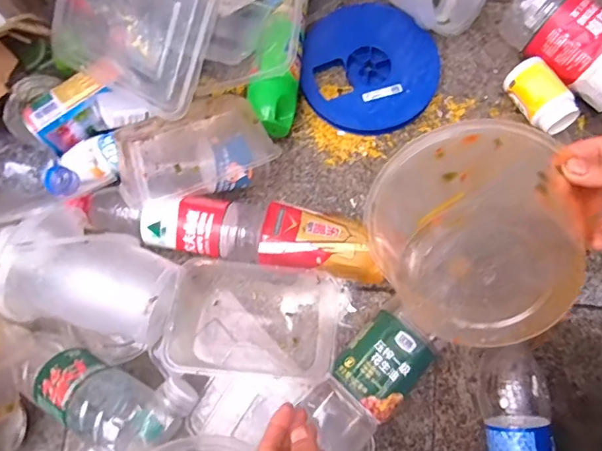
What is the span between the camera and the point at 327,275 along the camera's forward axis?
48.4cm

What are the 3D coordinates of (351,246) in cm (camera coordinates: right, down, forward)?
(5.3, 2.2, 47.2)

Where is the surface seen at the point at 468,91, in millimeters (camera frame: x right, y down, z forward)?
(218, -174, 578)

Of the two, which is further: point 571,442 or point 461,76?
point 461,76

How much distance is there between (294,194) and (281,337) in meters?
0.171

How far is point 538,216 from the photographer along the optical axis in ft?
0.852

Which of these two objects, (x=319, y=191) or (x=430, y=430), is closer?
(x=430, y=430)

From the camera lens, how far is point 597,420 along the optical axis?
48.0cm

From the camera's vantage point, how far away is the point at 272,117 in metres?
0.531

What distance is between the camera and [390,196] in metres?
0.342

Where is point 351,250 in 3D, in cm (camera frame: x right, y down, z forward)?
(5.3, 2.6, 47.2)

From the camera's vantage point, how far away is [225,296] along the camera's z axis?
53.4 centimetres

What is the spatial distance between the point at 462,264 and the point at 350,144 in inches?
12.28

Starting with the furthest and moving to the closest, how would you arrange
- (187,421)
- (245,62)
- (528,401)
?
(245,62) > (187,421) > (528,401)

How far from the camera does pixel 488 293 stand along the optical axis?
29.4 centimetres

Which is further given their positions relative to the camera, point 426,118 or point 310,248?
point 426,118

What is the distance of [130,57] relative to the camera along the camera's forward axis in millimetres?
478

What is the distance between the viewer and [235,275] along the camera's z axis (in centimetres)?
50.1

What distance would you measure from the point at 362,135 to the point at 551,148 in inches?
11.35

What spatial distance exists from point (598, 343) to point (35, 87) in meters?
0.725

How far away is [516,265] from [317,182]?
31.6cm

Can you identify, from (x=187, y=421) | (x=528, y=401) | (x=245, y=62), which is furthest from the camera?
(x=245, y=62)

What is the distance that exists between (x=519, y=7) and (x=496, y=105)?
115mm
